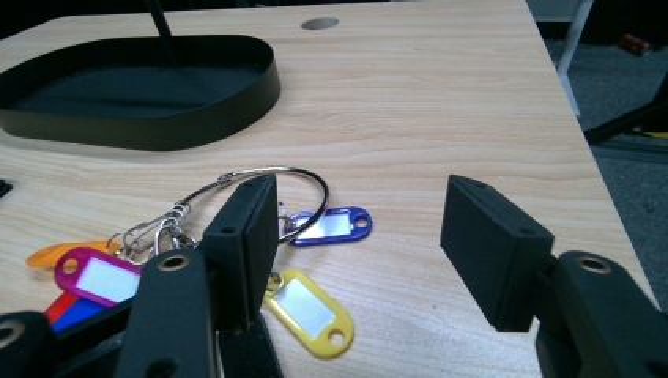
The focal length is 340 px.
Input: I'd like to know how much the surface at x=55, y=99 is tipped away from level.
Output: 1 deg
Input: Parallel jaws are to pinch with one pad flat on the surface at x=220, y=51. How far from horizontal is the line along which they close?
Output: 9 deg
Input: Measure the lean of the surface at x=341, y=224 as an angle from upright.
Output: 82 deg
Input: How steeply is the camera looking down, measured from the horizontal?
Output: 43 deg
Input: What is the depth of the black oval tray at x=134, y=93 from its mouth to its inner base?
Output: 0.028 m
